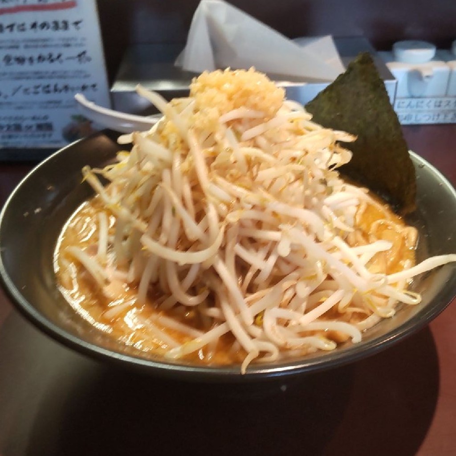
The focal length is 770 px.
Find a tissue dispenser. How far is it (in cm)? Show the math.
Location: (177, 79)
Edge pixels: (115, 79), (386, 68)
Span in pixels = sqrt((386 - 115)**2 + (79 - 68)**2) = 271 px
True span ~ 20.8 cm
Distance from the camera = focal length * true span / span in pixels = 770 * 20.8 / 271 = 59.1 cm
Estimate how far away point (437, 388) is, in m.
0.418
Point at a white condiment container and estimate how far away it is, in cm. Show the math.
Location: (417, 69)
Edge pixels: (393, 50), (445, 92)
Span in pixels = sqrt((445 - 393)**2 + (92 - 50)**2) = 67 px
True span ~ 5.4 cm
Distance from the camera = focal length * true span / span in pixels = 770 * 5.4 / 67 = 62.1 cm
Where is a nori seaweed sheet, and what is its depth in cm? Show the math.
Location: (371, 130)
Edge pixels: (342, 74), (405, 212)
Span in pixels = sqrt((405 - 342)**2 + (212 - 74)**2) = 152 px
True span ~ 9.4 cm
Distance from the camera = focal length * true span / span in pixels = 770 * 9.4 / 152 = 47.6 cm
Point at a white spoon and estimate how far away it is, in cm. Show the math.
Location: (114, 117)
Edge pixels: (79, 107), (151, 127)
Span in pixels = sqrt((151 - 79)**2 + (127 - 107)**2) = 75 px
True span ~ 4.9 cm
Distance from the camera = focal length * true span / span in pixels = 770 * 4.9 / 75 = 50.3 cm
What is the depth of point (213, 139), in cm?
41.1
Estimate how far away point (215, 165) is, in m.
0.406
